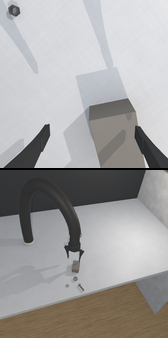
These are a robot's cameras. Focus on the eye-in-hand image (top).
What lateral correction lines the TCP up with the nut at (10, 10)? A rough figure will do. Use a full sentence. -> To line the gripper up with the nut at (10, 10), it needs to move 8 cm to the left.
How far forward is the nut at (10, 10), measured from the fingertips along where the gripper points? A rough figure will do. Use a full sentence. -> The approach depth from the fingertips to the nut at (10, 10) is about 4 cm.
